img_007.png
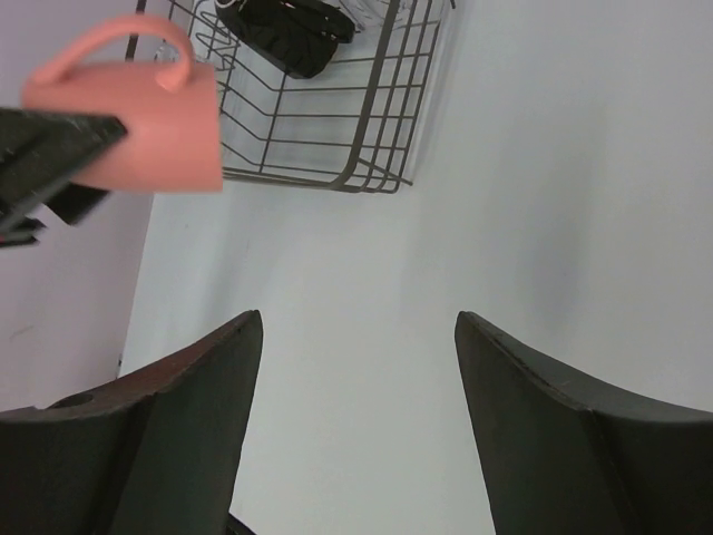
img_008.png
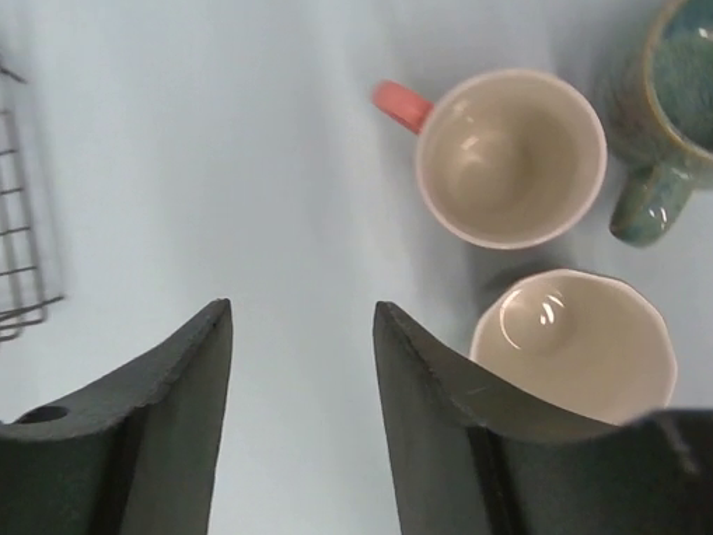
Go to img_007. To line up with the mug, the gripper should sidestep left.
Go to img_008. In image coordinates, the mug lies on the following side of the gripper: right.
